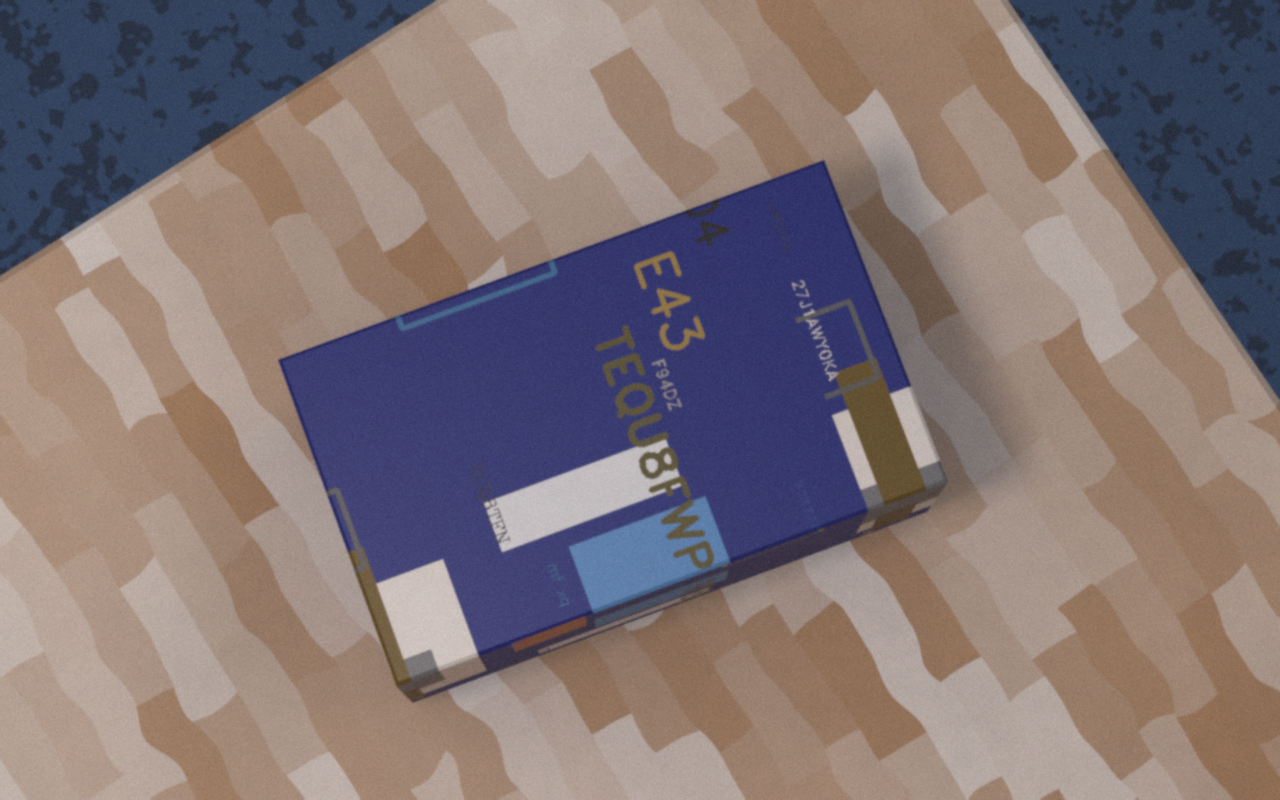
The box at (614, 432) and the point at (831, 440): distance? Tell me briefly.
Roughly 47 millimetres in a straight line.
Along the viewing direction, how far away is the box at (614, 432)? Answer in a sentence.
Its depth is about 819 millimetres.
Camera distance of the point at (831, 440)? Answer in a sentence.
The point at (831, 440) sits about 819 millimetres away.
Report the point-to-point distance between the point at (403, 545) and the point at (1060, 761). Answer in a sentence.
I'd say 167 millimetres.
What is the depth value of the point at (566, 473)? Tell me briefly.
Roughly 818 millimetres.
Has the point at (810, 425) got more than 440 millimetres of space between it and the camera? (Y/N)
Y
